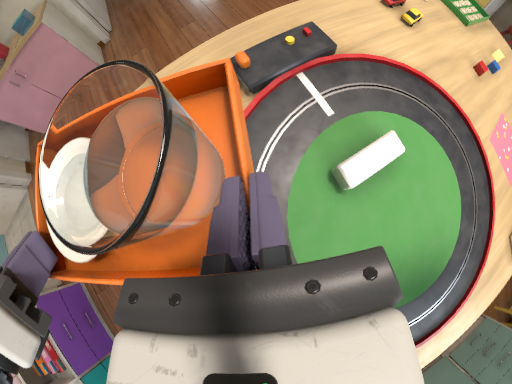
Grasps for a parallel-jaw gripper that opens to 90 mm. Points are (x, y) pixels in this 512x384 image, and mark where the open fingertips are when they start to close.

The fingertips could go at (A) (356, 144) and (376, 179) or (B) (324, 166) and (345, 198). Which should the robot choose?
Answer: A

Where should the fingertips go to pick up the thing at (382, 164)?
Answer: [[357, 144], [377, 177]]

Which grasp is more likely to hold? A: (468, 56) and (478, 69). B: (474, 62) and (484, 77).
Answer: B

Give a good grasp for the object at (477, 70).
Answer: [[468, 58], [488, 79]]

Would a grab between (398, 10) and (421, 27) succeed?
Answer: Yes

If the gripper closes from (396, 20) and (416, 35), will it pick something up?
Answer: No

